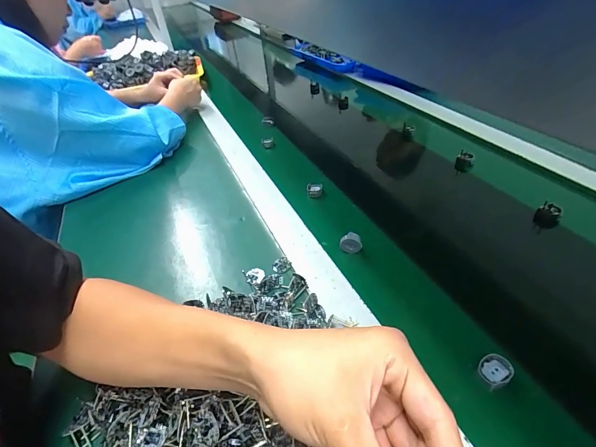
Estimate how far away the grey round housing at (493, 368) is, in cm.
31.1
